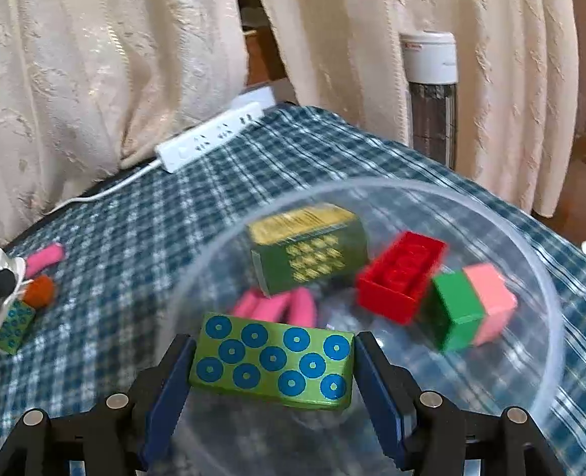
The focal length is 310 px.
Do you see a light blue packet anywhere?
No
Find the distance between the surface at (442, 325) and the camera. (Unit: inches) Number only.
5.6
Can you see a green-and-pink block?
Yes
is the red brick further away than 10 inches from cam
No
